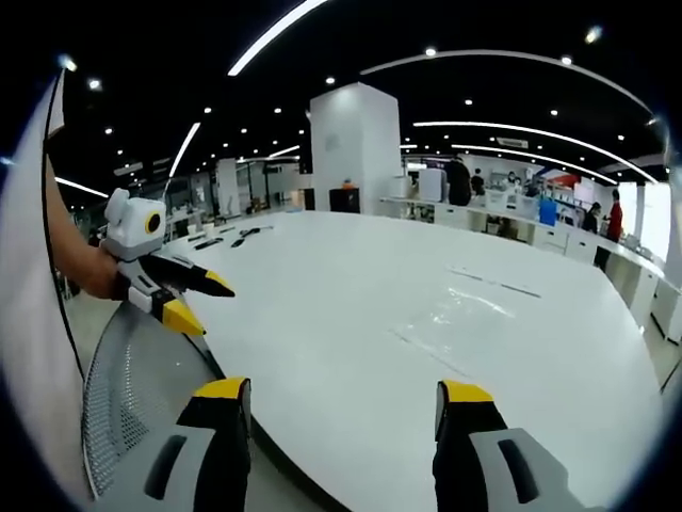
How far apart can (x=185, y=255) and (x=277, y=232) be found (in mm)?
489

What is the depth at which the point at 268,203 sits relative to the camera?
587.8cm

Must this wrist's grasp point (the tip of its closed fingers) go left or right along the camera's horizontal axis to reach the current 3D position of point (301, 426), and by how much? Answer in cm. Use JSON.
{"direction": "left", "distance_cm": 5.7}

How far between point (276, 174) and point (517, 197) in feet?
19.562

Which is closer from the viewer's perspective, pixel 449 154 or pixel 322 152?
pixel 322 152

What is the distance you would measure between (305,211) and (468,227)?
1.830m

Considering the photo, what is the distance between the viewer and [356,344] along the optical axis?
0.339 meters

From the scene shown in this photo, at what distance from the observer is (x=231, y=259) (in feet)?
2.480

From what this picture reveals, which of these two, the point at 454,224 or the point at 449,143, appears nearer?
the point at 454,224

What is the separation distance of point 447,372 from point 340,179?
3227mm

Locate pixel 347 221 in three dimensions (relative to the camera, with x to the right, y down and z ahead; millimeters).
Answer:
(36, -315, 1298)

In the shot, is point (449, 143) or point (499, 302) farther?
point (449, 143)

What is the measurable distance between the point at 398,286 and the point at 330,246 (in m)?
0.379

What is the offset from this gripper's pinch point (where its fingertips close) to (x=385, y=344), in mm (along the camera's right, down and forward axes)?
(56, 52, 207)

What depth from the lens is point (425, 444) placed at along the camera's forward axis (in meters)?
0.175

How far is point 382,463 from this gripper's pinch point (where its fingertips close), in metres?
0.137

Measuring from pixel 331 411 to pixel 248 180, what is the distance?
705.0cm

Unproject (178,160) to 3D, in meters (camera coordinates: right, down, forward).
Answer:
(-4.559, -3.199, 4.436)

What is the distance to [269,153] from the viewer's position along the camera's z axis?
19.742 ft

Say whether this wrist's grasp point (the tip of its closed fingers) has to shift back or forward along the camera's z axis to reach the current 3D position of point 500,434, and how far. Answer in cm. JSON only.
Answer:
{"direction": "back", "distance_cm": 7.9}

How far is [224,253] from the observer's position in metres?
0.846

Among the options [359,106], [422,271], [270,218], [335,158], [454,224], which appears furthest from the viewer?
[335,158]

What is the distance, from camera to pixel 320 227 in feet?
3.809

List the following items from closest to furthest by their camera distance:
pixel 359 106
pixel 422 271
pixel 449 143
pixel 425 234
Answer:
pixel 422 271 < pixel 425 234 < pixel 359 106 < pixel 449 143

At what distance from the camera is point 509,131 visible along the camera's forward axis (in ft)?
12.192

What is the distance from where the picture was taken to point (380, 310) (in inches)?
16.58

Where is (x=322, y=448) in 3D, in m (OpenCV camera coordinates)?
(-0.020, 0.179, 0.181)
